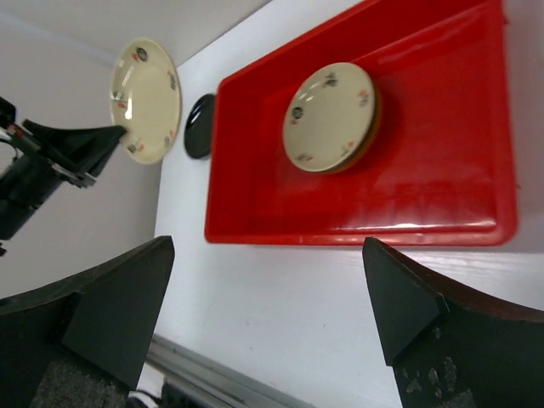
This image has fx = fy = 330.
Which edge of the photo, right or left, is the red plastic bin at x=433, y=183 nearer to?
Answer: Right.
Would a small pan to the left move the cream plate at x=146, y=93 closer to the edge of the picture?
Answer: No.
